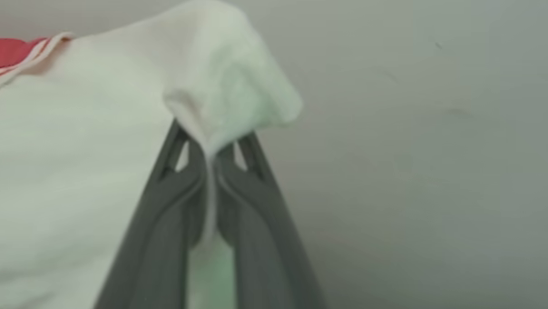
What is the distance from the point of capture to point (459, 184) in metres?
0.360

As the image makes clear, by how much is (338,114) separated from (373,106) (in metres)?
0.024

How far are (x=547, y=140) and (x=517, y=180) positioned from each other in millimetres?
37

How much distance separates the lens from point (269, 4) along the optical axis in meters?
0.273

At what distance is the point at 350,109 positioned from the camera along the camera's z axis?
32.9 cm

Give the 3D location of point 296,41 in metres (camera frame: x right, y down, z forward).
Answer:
(0.015, -0.075, 0.292)

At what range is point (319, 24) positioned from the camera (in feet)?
0.927

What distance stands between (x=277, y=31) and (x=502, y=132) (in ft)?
0.570

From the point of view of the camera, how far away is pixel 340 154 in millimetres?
355

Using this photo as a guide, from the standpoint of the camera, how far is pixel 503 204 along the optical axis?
366 mm

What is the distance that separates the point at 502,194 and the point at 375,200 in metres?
0.091

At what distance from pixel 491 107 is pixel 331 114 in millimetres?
106

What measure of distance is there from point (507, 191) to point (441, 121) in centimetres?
7.9

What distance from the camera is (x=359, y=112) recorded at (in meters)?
0.330

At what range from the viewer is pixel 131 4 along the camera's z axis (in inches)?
10.72

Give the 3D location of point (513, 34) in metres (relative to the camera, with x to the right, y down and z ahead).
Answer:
(0.147, -0.075, 0.285)

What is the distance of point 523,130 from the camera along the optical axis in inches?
12.98

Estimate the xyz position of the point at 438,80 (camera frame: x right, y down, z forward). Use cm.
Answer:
(10.9, -5.0, 31.0)
